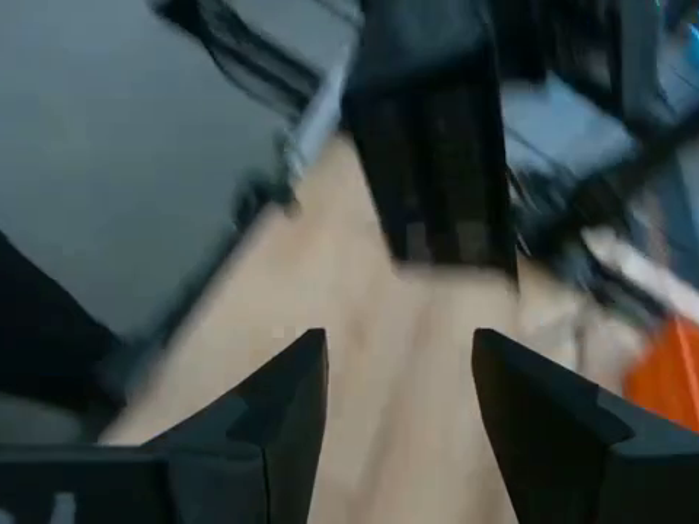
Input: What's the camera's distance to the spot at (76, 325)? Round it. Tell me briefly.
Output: The camera depth at the spot at (76, 325) is 14 inches.
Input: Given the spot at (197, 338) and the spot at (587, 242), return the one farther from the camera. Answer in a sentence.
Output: In this photo, of the spot at (197, 338) and the spot at (587, 242), the more distant one is the spot at (587, 242).
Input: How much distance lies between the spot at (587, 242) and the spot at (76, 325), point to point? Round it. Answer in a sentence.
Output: A string stretched from the spot at (587, 242) to the spot at (76, 325) would measure 29 inches.
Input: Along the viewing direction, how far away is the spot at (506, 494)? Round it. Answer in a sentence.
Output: The estimated depth of the spot at (506, 494) from the camera is 18 inches.
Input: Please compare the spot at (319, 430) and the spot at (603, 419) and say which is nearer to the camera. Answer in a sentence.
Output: Between the spot at (319, 430) and the spot at (603, 419), the lens is nearest to the spot at (603, 419).
